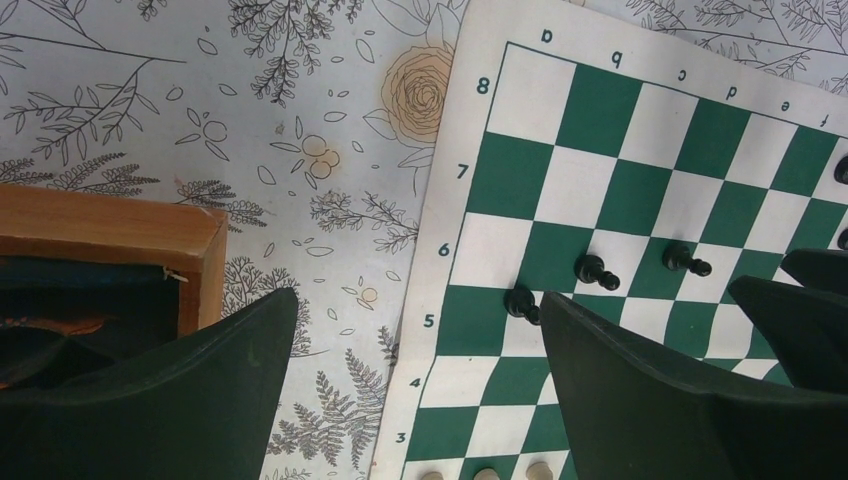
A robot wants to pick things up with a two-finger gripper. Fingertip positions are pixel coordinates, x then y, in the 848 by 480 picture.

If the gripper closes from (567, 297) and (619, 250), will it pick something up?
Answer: Yes

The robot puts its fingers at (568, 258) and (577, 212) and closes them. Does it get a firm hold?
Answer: No

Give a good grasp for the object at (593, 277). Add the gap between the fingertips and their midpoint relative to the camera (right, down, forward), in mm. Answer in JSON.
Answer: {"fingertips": [[586, 299], [597, 243]], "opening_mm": 32, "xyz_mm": [87, 14, 225]}

